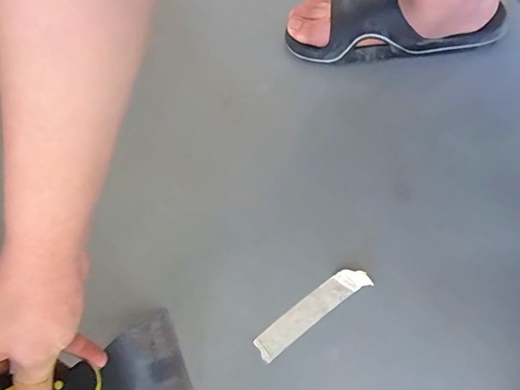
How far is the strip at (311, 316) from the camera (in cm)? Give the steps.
Edges: (259, 352), (366, 272)
Real size ~ 13.5 cm
Apparent size = sqrt((366 - 259)**2 + (352 - 272)**2) = 134 px
Focal length ~ 410 px
Distance from the camera = focal length * real size / apparent size = 410 * 13.5 / 134 = 41.3 cm
